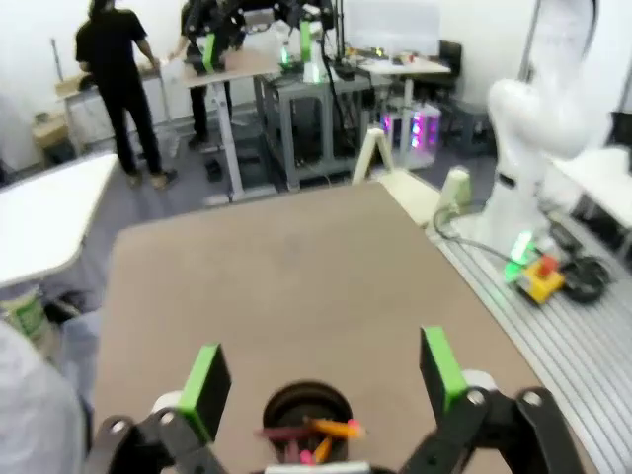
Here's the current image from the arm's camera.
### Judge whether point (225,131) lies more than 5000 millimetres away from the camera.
no

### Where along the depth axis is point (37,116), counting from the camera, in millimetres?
2840 millimetres

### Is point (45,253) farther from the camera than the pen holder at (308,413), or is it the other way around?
point (45,253)

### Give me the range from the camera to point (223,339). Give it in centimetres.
49.3 centimetres

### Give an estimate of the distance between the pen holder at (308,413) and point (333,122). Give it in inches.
96.2 inches

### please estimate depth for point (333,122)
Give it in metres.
2.541 metres

